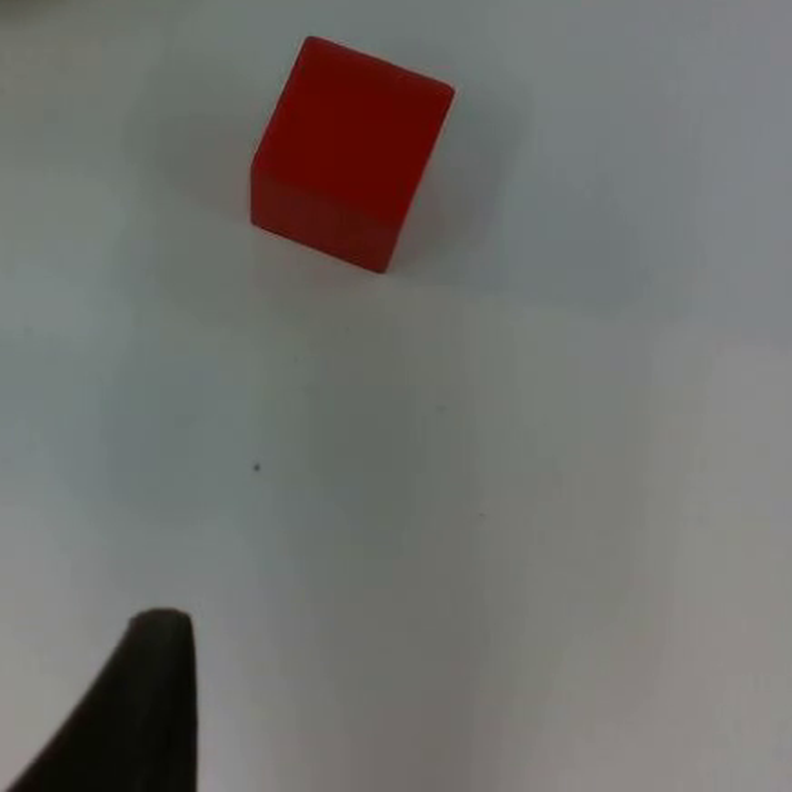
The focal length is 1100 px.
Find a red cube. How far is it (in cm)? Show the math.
Location: (351, 149)
Edge pixels: (307, 245), (380, 59)
Size in pixels = √((380 - 307)² + (245 - 59)²) = 200 px
Actual size ≈ 6.3 cm
Distance = focal length · actual size / size in pixels = 1100 · 6.3 / 200 = 34.6 cm
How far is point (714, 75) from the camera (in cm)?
38.9
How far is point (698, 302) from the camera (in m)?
0.368
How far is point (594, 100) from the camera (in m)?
0.386
